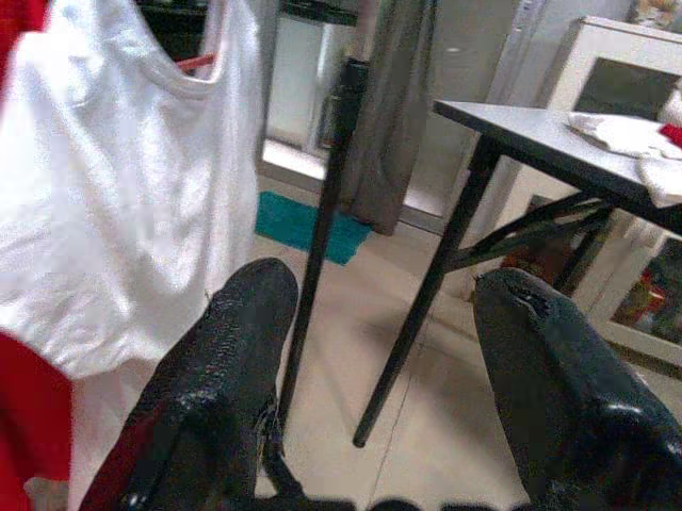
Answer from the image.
Determine the distance from the shirt at pixel (x=118, y=201) to the point at (x=598, y=51). Give it in centimetres. Answer: About 122.7 cm
Let me know the depth of the shirt at pixel (x=118, y=201). Give it in centimetres. Answer: About 29.6 cm
From where this photo was taken, how far away is the point at (x=561, y=336) (centimetres)? Answer: About 7.0 cm
please estimate depth for the point at (x=598, y=51)
Give it in centimetres. Answer: About 110.1 cm
Based on this photo, what's the distance between the point at (x=190, y=110) and the point at (x=561, y=336) (centimetres)? Answer: About 36.9 cm
